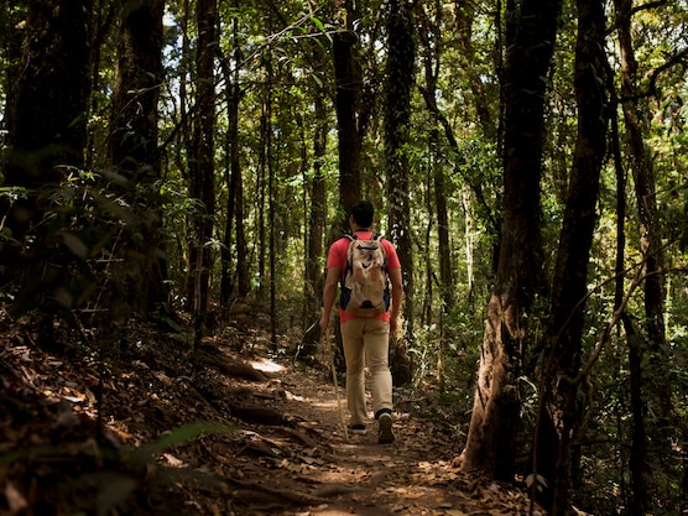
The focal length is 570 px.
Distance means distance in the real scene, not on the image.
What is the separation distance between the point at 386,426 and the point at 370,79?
7.90 meters

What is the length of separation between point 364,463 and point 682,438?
13.3 feet

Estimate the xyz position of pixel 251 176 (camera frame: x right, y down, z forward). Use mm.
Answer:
(-3601, -3192, 22392)

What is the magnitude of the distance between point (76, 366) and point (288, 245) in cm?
2518

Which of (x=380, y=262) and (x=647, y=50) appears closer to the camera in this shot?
(x=380, y=262)

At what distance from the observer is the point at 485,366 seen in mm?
4810

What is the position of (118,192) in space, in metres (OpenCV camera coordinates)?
(-1.74, -0.50, 4.41)

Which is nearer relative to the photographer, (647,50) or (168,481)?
(168,481)

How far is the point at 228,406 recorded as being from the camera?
6.21m

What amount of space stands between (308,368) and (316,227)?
18.6 ft

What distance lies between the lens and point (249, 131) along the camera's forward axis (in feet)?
60.1

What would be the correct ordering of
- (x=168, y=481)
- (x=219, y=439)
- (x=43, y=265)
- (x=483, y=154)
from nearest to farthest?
(x=168, y=481)
(x=43, y=265)
(x=219, y=439)
(x=483, y=154)

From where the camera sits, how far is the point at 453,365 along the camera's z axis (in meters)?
11.4

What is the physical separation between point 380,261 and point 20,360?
11.1 feet

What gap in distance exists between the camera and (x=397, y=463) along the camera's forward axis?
5293 millimetres

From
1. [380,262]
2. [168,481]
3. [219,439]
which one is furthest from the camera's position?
[380,262]

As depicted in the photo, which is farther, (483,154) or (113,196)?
(483,154)

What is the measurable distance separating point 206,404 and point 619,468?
5.07m

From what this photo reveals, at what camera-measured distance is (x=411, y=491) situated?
4.46 metres

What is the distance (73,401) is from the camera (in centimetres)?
381

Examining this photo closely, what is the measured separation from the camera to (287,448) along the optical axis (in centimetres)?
547

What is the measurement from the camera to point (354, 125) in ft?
37.0

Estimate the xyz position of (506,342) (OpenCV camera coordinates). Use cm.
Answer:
(132, 68, 464)
